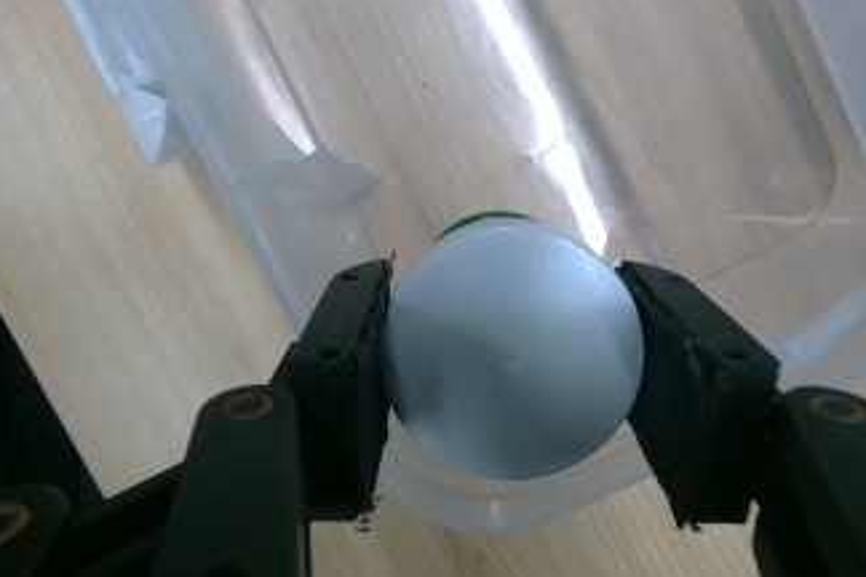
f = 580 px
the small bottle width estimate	0.038 m
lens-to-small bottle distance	0.084 m
